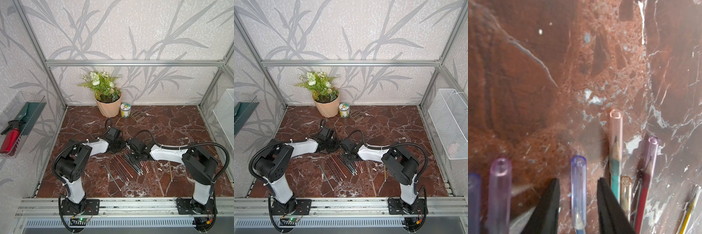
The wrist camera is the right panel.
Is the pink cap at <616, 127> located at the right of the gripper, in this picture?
yes
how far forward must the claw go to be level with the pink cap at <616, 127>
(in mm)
29 millimetres
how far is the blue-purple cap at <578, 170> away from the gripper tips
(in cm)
0.8 centimetres
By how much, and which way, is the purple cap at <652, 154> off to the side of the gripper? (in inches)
right 2.7 inches
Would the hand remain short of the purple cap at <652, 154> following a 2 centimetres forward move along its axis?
yes
